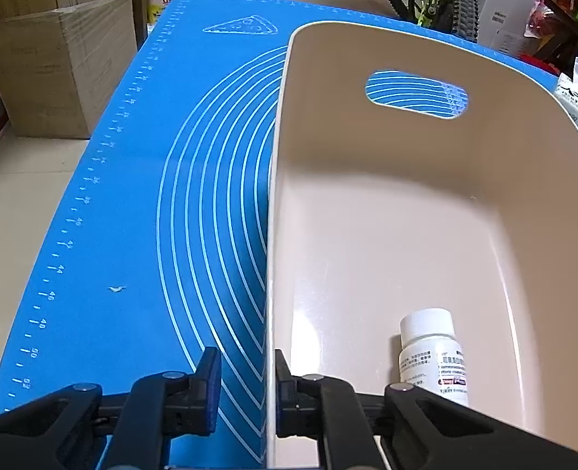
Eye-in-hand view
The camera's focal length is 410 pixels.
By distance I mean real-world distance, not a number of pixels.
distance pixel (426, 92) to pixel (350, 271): 0.26 m
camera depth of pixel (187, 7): 0.47 m
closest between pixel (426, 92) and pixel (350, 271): Pixel (350, 271)
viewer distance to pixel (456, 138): 0.30 m
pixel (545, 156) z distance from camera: 0.25 m
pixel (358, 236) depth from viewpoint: 0.29 m
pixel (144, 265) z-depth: 0.25 m
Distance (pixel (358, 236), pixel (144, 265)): 0.15 m
